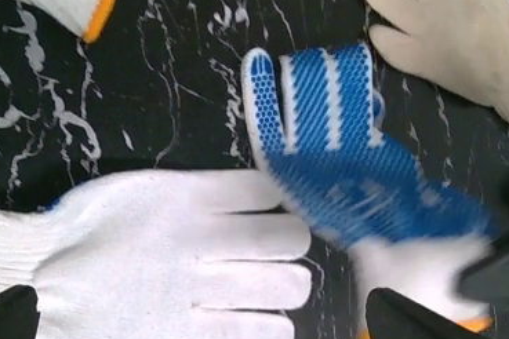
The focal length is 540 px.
<question>Tell me the sideways distance I'd have to cover to line up with the blue-dotted glove seen at (411, 232).</question>
<answer>right 0.101 m</answer>
<question>Please estimate how far the blue-dotted glove seen at (411, 232) lies ahead of the gripper tips along its pointing axis.</question>
<answer>approx. 0.087 m</answer>
